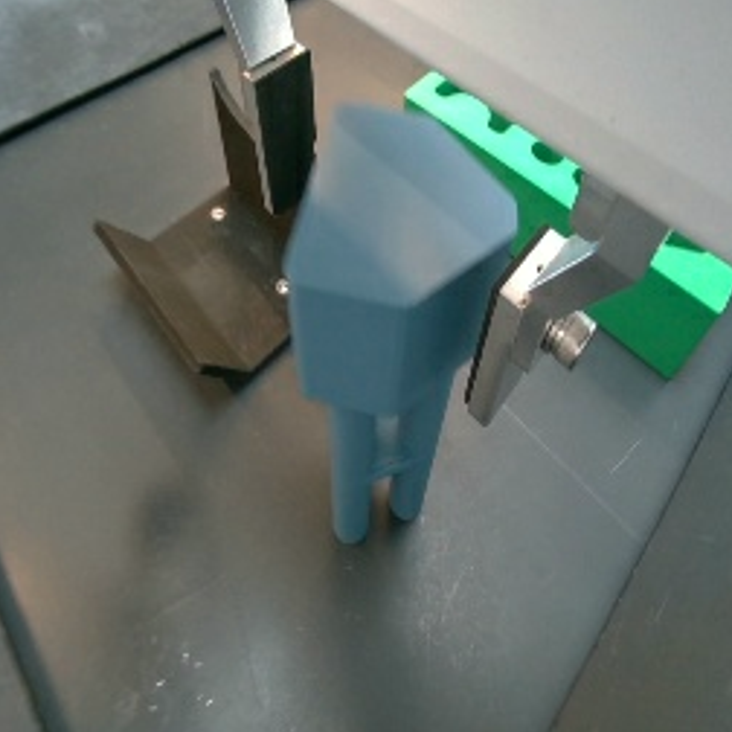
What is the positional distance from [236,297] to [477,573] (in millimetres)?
194

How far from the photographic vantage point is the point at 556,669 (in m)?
0.213

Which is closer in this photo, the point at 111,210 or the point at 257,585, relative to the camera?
the point at 257,585

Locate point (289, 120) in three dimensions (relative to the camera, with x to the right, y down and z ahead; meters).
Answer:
(-0.025, -0.060, 0.147)

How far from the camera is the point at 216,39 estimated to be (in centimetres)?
46.3

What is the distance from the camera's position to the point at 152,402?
0.881ft

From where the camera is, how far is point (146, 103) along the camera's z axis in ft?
1.336

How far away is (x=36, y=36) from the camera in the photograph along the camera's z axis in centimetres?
38.3

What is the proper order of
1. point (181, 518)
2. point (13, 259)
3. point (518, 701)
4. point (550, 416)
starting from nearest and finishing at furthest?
point (518, 701) < point (181, 518) < point (550, 416) < point (13, 259)

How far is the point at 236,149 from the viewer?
0.314 metres

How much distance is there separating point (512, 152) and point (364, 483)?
20.9cm

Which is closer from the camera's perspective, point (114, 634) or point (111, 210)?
point (114, 634)

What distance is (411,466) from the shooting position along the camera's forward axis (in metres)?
0.202

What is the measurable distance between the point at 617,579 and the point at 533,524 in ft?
0.147

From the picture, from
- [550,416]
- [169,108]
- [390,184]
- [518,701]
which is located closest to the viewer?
[390,184]

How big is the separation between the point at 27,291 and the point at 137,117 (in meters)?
0.161

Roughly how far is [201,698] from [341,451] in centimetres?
11.1

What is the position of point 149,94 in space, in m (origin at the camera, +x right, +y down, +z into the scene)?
(-0.201, -0.190, 0.414)

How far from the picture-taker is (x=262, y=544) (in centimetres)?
23.4

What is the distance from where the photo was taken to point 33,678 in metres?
0.203

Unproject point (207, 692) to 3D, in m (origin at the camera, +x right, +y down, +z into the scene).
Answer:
(-0.072, 0.112, 0.203)

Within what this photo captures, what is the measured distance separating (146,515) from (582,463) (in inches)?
9.57

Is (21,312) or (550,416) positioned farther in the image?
(21,312)
